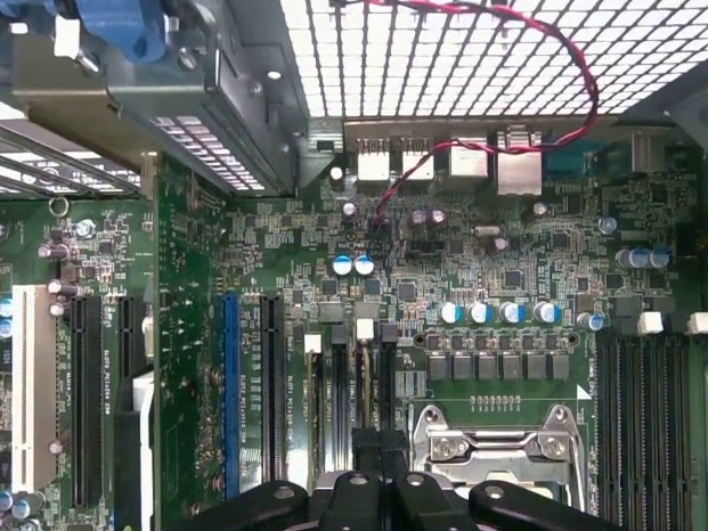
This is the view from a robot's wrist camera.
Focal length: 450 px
So how far away from us is point (588, 177) in this picture, in millimeters?
198 mm

Determine the distance from point (130, 241) to point (617, 366). Measure in millimeters.
216 mm

Looking at this photo, what's the depth of point (617, 366), in millimeters?
189 mm

what is distance of point (683, 229) to the camera
Measure in millimeters.
198 mm

Could you estimate how far point (130, 241) is from the camera, in millimeters?
198 mm

So how far away from us is point (643, 499) in this picture, in millimeters?
190 mm

How far from the camera would you say point (486, 294) is, in millimeters?
196 mm

